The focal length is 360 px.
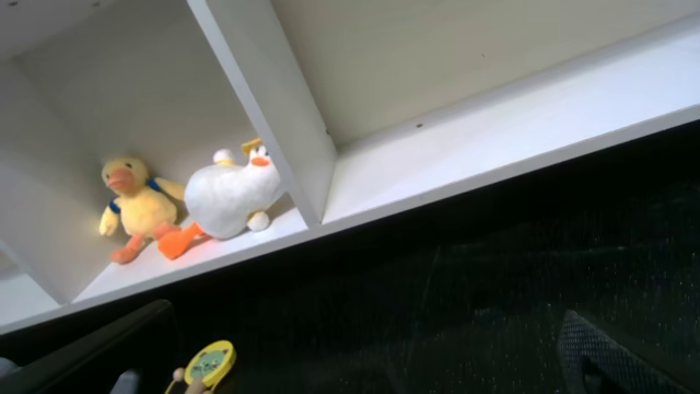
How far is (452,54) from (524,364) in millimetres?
345

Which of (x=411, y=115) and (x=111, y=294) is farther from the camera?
(x=411, y=115)

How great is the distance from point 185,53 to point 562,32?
436 millimetres

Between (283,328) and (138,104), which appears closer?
(283,328)

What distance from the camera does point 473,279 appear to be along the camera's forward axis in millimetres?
317

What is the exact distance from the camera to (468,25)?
414 mm

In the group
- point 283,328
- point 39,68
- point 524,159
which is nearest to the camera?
point 524,159

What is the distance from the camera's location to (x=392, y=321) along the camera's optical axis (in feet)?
1.036

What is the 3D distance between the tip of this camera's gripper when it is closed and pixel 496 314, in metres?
0.223

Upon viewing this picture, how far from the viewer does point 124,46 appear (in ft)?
1.329

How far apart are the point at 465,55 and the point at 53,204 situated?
519mm

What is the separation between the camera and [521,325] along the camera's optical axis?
0.264m

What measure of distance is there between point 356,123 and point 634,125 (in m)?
0.301

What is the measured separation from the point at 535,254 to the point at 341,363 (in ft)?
0.630

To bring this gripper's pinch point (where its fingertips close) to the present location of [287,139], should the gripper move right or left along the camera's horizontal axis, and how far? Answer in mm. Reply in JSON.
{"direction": "left", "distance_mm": 54}

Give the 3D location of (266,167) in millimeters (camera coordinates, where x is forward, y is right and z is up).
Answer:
(342, -78, 31)

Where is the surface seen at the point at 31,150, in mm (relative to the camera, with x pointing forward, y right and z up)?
(404, -360, 57)

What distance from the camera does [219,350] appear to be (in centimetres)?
35.6

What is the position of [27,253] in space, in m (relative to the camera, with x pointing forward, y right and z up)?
(0.379, -0.341, -0.056)

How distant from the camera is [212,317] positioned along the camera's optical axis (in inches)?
16.93

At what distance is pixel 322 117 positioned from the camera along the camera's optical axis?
469 millimetres

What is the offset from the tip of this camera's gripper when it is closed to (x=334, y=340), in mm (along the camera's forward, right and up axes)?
(224, -13, -97)

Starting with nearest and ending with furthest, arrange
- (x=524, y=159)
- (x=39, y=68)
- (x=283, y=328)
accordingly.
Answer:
1. (x=524, y=159)
2. (x=283, y=328)
3. (x=39, y=68)

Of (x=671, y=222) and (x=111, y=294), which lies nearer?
(x=671, y=222)

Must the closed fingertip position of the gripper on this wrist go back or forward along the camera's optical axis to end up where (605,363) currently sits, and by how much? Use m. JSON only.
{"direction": "back", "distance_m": 0.032}

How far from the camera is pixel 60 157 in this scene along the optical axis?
17.15 inches

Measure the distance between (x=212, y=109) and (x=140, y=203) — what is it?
14.8 cm
